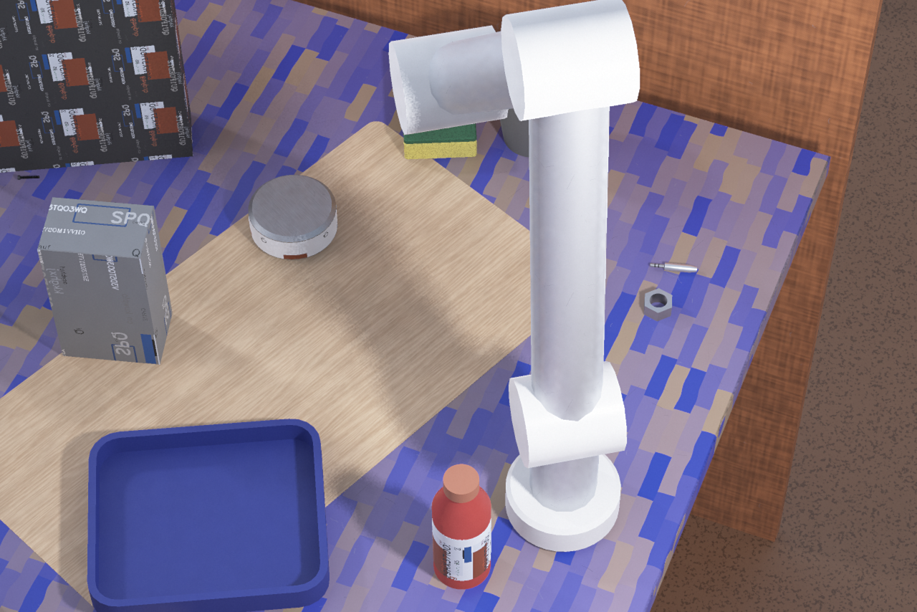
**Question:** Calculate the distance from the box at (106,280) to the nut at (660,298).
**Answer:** 1.7ft

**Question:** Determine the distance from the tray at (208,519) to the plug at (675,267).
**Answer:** 1.7ft

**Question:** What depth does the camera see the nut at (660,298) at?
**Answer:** 7.1ft

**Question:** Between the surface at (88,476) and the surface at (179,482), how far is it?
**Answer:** 0.3ft

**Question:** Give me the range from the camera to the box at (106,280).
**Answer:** 6.7ft

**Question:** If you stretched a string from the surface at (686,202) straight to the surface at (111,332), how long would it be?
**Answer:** 1.9ft

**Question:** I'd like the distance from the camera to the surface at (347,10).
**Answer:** 8.2ft

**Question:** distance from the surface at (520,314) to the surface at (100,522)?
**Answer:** 1.4ft

